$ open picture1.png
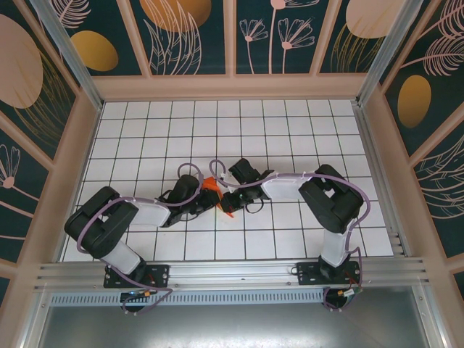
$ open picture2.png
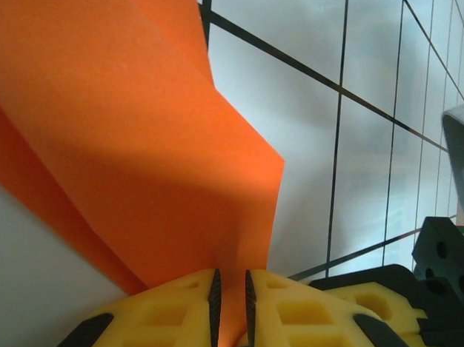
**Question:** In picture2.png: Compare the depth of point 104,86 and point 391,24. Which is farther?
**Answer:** point 391,24

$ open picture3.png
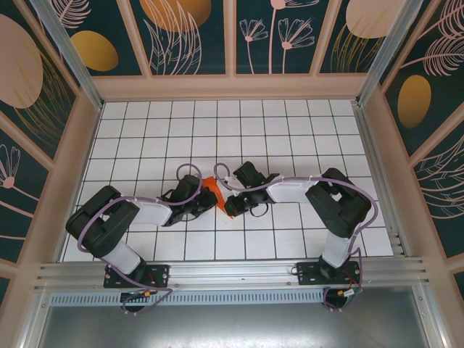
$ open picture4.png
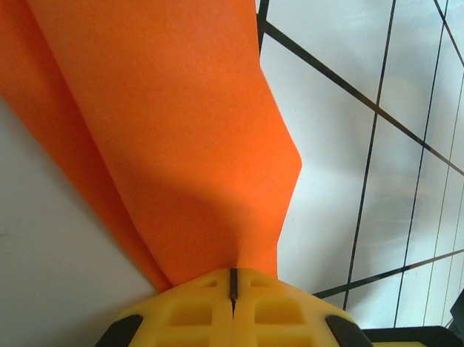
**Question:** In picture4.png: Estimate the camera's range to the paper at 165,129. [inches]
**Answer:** about 2.8 inches

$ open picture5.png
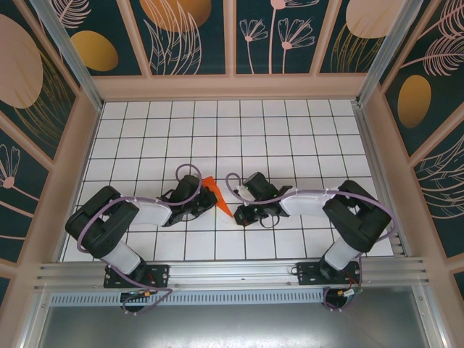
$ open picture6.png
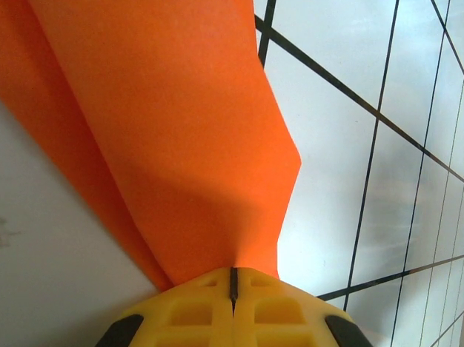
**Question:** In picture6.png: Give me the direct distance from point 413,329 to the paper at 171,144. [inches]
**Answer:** about 12.4 inches

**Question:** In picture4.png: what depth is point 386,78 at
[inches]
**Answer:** about 6.6 inches

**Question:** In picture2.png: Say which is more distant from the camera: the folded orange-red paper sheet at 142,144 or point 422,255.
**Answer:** point 422,255

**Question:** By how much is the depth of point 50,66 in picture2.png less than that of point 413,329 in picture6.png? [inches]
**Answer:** 8.6 inches

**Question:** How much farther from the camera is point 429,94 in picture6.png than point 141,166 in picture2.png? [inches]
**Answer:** 6.2 inches

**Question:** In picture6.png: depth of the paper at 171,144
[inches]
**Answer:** about 2.9 inches

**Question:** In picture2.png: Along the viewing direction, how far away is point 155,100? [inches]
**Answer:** about 2.8 inches

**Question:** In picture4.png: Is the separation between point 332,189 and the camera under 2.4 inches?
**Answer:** no

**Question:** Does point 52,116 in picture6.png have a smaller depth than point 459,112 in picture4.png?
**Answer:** yes

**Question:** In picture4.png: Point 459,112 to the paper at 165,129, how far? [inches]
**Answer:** about 13.9 inches

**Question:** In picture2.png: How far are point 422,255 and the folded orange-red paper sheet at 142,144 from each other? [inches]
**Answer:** about 5.0 inches

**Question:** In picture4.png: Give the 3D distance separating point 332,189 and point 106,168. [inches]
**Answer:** about 4.1 inches

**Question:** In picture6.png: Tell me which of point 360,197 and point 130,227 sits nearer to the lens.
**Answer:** point 130,227

